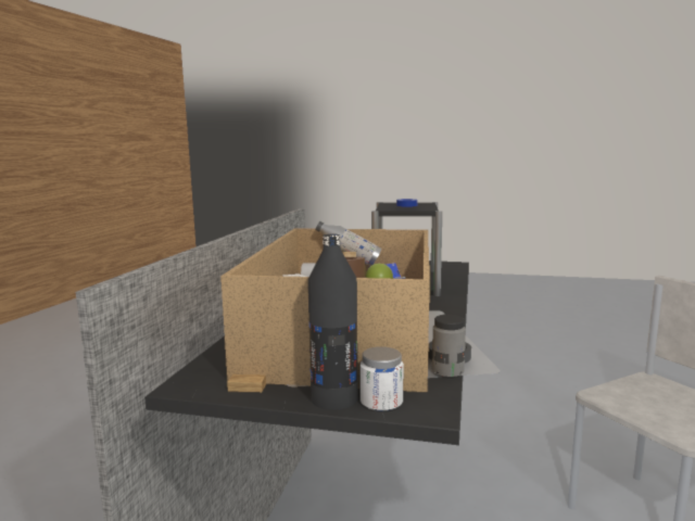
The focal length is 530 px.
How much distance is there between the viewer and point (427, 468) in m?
2.261

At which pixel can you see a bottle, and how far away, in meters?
(332,329), 0.925 meters

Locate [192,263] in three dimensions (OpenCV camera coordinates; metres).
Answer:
(-0.397, 0.007, 1.368)

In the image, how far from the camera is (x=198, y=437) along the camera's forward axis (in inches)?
56.32

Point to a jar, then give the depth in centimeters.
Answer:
[449,345], 106.1 centimeters

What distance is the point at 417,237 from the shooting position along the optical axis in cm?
155.3

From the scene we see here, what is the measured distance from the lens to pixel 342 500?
6.762 ft

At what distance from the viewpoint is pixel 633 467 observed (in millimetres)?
2252

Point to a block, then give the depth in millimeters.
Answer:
[247,383], 1029 millimeters

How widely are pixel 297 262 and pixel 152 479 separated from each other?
0.692 m

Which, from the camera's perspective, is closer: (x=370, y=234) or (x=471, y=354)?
(x=471, y=354)

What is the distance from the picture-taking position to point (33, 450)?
7.958ft

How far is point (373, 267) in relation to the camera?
4.379ft

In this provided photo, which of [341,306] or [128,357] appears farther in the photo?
[128,357]

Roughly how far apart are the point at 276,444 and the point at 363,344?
3.874ft

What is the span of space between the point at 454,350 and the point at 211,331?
2.376 ft

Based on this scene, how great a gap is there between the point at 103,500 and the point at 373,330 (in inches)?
25.86

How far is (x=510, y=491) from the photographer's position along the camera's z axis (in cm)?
210.7

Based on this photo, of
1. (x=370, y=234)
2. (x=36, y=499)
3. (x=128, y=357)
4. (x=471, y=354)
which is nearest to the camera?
(x=128, y=357)

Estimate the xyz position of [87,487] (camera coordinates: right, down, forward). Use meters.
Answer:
(-1.054, 0.922, 2.158)
